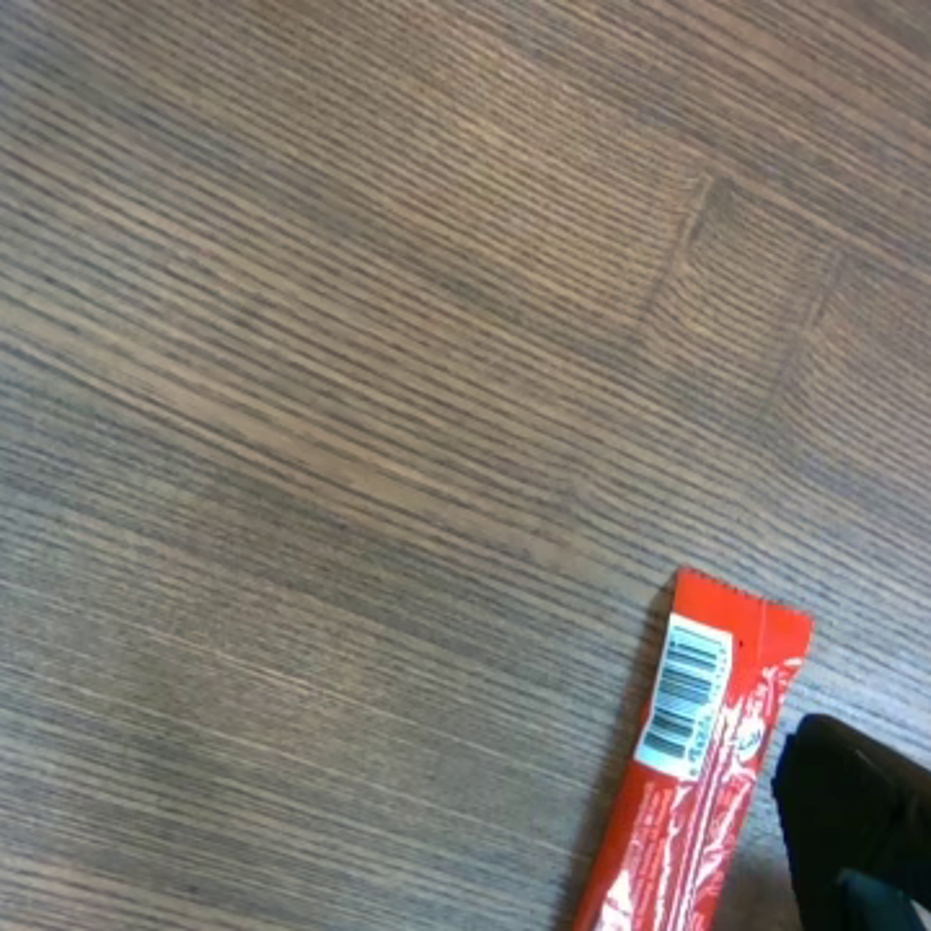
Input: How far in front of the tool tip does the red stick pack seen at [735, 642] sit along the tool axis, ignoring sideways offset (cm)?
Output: approx. 7.7 centimetres
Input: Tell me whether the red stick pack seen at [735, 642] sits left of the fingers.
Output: no
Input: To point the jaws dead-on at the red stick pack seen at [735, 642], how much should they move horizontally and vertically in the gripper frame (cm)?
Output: right 8.1 centimetres and down 4.3 centimetres
